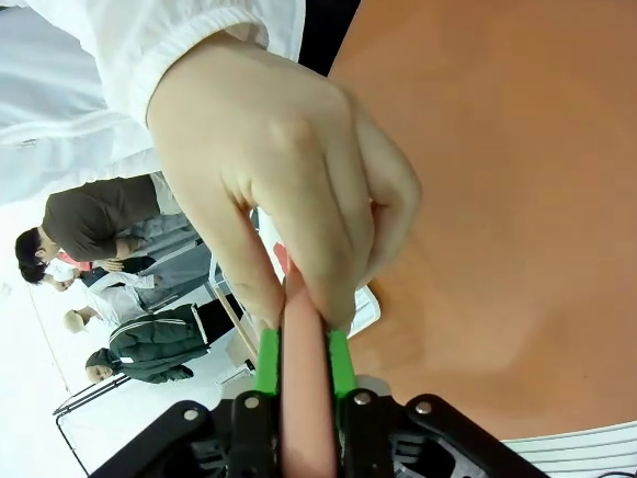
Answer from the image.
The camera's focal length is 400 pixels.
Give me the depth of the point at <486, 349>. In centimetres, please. 50.3 centimeters
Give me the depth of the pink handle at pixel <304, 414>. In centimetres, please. 10.5 centimeters
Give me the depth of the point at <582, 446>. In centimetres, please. 48.9 centimeters
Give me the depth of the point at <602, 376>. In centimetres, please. 34.6 centimeters
